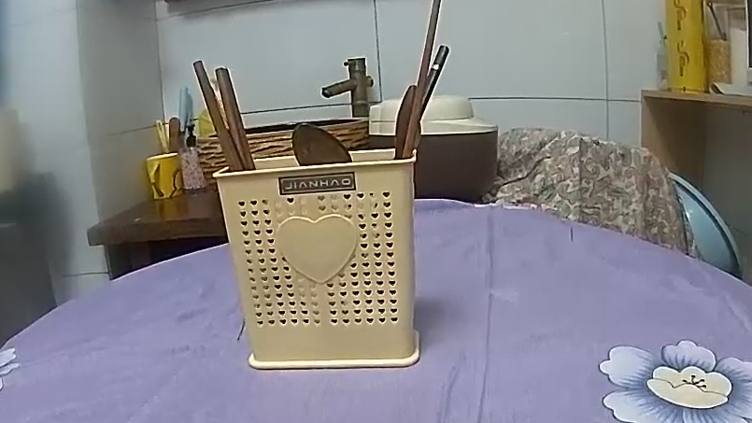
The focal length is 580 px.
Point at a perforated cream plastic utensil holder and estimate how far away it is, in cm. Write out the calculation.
Position in the image: (321, 238)
Edge pixels: (234, 262), (413, 257)
Size in the image = sqrt((413 - 234)^2 + (262 - 257)^2) = 179 px
True size: about 13.0 cm
Depth = focal length * true size / size in the image = 580 * 13.0 / 179 = 42.1 cm
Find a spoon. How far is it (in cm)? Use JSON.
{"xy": [316, 146], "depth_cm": 40.9}
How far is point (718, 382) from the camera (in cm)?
35.7
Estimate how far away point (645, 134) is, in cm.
134.7
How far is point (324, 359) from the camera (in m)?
0.439
